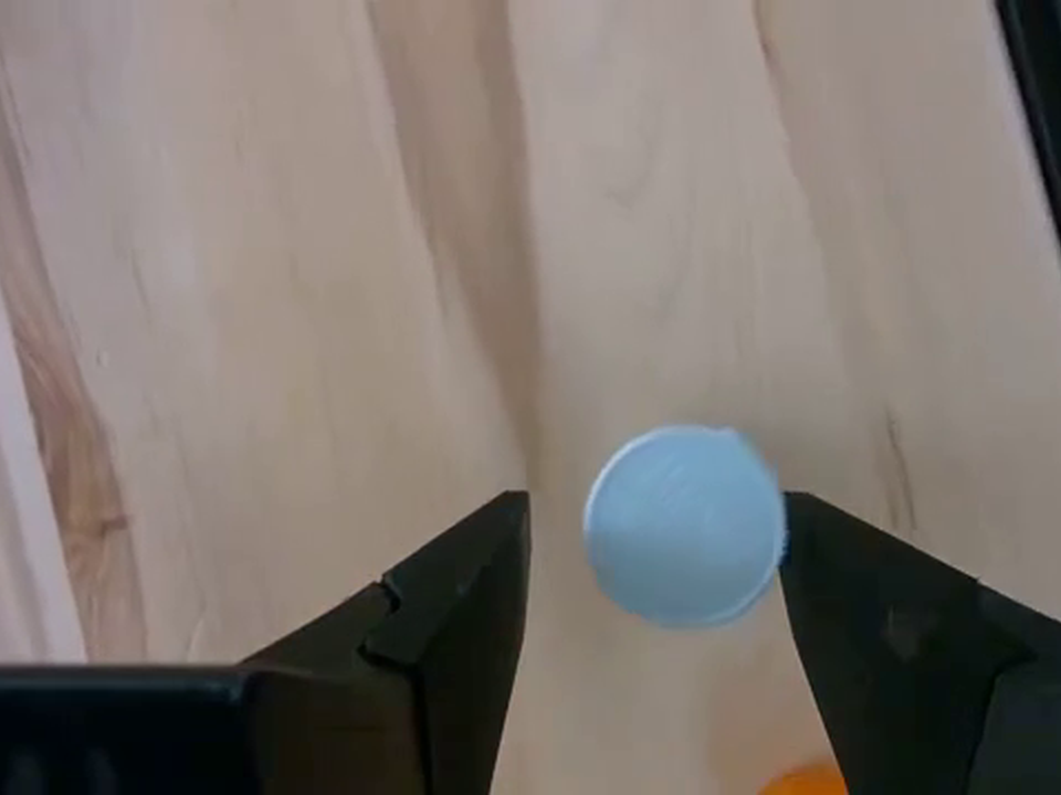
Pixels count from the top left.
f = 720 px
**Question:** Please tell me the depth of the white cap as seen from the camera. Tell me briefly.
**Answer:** The z-distance from the camera to the white cap is 90 mm.

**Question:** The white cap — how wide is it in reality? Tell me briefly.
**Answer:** The width of the white cap is 25 mm.

